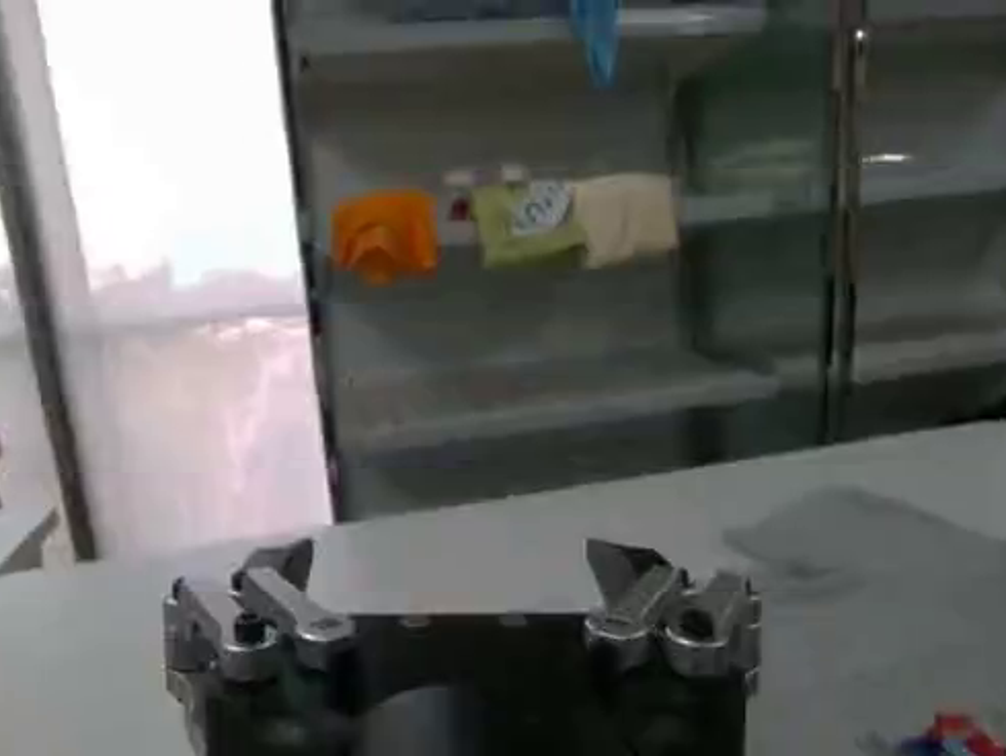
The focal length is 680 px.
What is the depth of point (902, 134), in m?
1.763
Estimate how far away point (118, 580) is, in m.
0.633
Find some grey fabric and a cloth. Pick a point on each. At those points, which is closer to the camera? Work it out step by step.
Grey fabric: pixel (912, 607), depth ≈ 48.1 cm
Cloth: pixel (625, 206), depth ≈ 124.6 cm
Depths: 48.1 < 124.6
Answer: grey fabric
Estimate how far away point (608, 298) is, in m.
1.655
